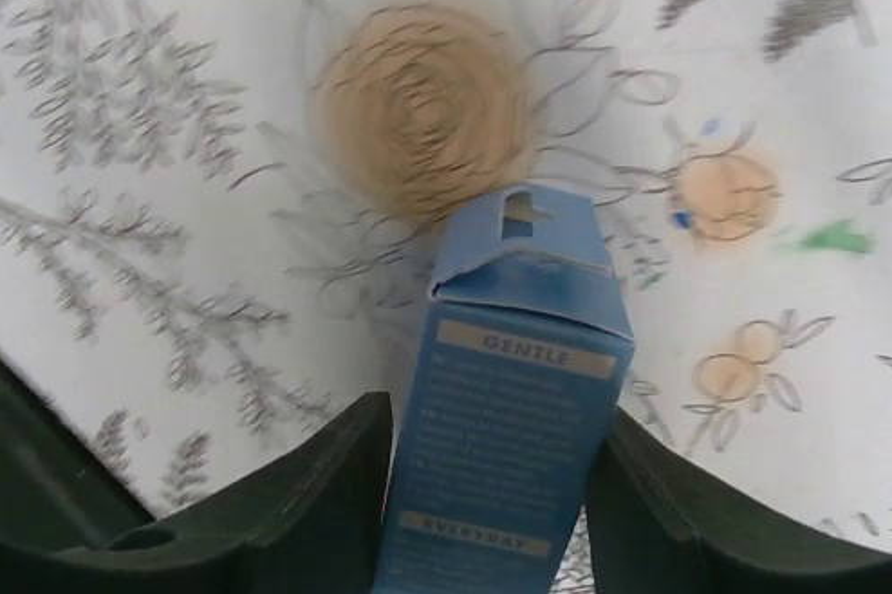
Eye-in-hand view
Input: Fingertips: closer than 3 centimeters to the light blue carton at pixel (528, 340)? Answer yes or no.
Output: no
